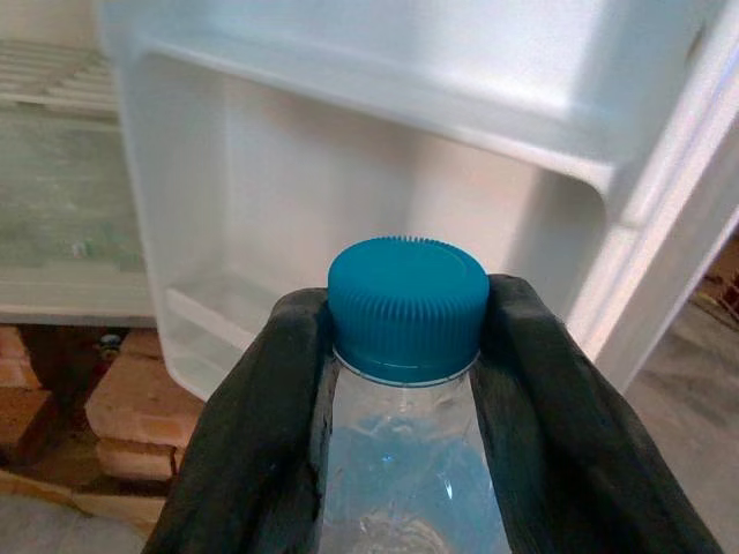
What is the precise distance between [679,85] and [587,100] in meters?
0.057

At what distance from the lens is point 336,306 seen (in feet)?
0.271

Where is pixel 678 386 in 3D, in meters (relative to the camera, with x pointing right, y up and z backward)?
(0.634, -0.234, -0.958)

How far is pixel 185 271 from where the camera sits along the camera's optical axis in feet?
1.410

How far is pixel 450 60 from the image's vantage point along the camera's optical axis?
25.9 cm

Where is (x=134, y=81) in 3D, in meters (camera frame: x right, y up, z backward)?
(-0.163, 0.132, -0.320)

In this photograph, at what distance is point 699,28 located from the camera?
7.21 inches

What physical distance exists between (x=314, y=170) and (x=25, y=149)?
17.66 inches

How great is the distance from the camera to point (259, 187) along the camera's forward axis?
39.7 cm

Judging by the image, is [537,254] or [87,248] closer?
[537,254]

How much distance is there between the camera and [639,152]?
0.616ft

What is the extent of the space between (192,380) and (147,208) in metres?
0.170

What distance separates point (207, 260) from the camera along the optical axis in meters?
0.444

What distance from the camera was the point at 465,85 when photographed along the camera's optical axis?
257mm

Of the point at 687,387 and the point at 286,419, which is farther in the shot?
the point at 687,387

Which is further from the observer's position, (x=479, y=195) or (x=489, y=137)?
(x=479, y=195)

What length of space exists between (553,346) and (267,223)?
1.211 ft

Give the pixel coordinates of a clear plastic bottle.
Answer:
(398, 485)
